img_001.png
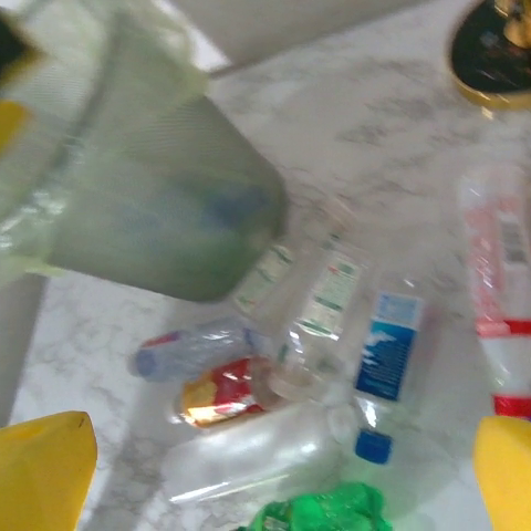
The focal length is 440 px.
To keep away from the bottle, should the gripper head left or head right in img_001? Right.
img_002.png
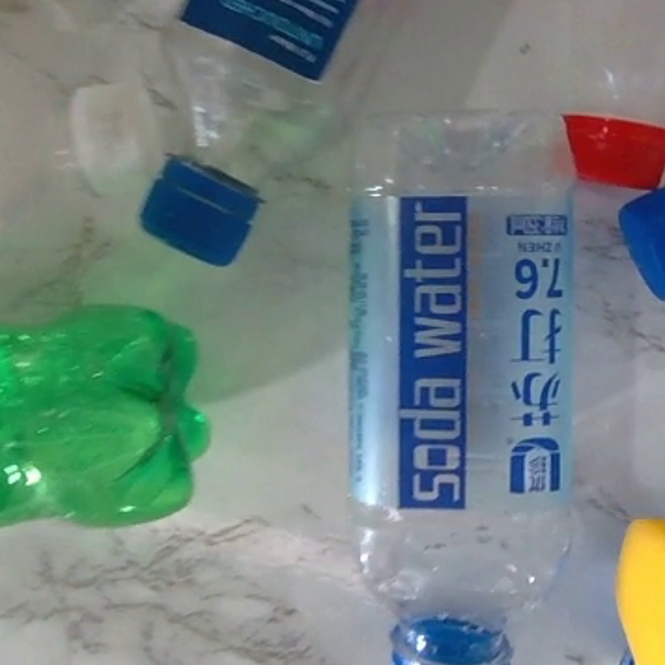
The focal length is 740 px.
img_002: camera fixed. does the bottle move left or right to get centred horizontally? Left.
